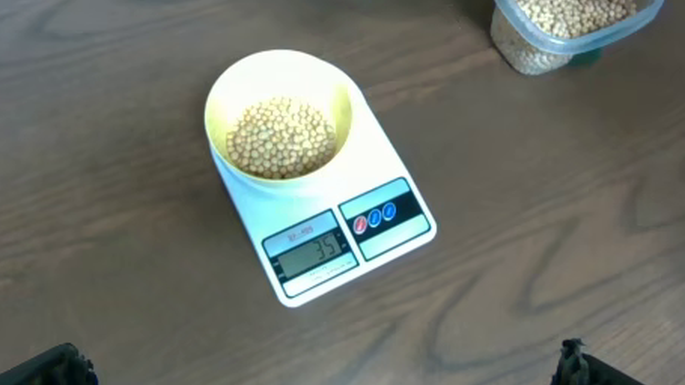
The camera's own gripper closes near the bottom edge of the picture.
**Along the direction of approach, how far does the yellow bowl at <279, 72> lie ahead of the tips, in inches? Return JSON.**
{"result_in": 13.9}

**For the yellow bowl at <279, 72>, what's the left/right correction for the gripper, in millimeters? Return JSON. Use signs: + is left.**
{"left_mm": 41}

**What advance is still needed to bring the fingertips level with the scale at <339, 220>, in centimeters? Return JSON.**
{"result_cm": 30.6}

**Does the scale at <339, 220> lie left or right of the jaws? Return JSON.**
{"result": "right"}

